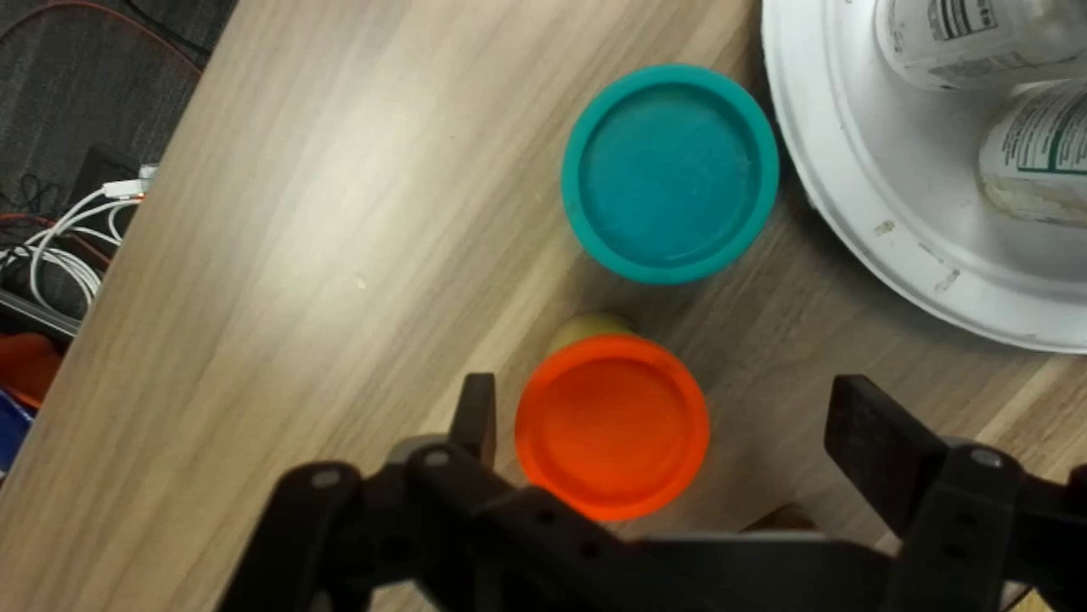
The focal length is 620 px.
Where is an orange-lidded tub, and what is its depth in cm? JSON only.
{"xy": [612, 427], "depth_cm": 16.4}
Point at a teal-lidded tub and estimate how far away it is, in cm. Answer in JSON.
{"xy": [670, 175], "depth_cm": 15.0}
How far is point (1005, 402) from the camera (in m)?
0.217
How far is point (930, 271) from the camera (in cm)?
18.6
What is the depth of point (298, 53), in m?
0.191
